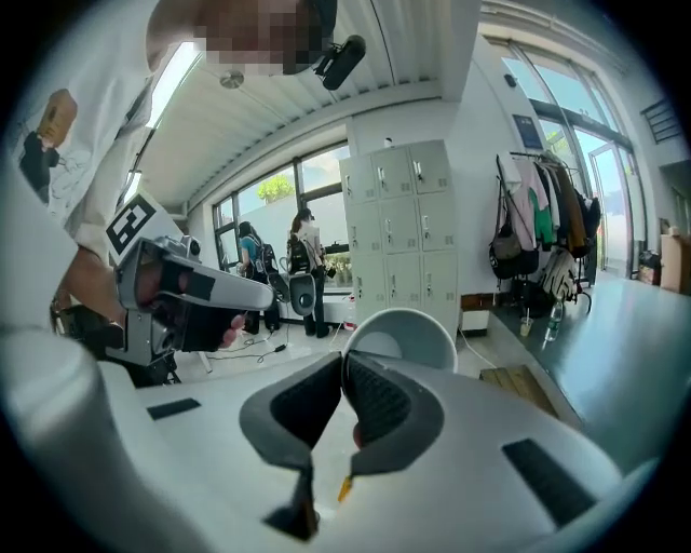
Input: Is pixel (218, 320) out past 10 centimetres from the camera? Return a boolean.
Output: true
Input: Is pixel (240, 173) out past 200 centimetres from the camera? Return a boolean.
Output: true
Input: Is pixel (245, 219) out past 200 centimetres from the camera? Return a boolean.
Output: true
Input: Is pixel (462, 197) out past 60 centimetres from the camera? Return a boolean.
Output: true
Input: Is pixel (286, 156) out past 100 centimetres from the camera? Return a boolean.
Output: true
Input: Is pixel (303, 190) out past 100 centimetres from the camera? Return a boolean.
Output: true
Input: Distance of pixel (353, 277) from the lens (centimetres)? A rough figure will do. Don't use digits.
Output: one hundred forty-eight centimetres
